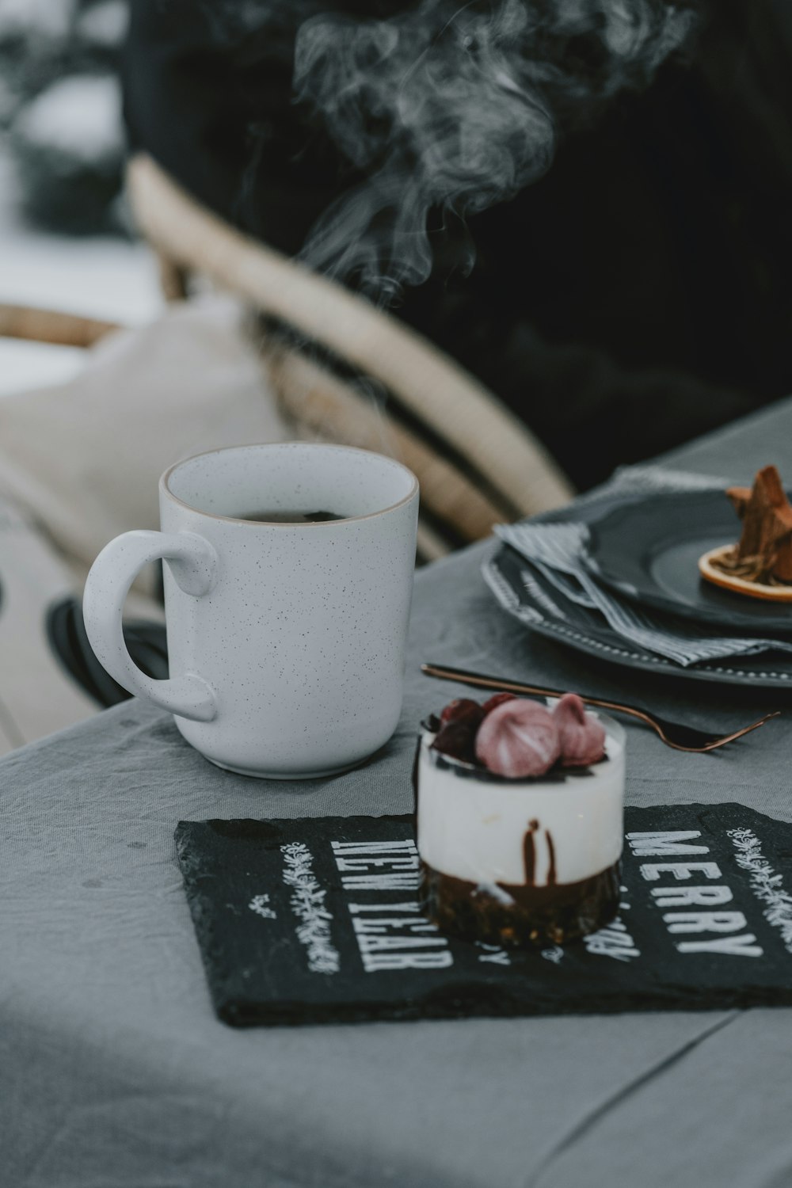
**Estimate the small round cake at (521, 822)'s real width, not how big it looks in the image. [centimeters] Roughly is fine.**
6

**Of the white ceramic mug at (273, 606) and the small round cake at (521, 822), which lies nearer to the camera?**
small round cake

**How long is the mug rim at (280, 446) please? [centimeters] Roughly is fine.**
9

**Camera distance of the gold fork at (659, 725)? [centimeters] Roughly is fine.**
69

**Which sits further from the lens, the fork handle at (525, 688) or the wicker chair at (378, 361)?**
wicker chair

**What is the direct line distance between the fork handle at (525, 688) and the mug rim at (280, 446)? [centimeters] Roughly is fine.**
13

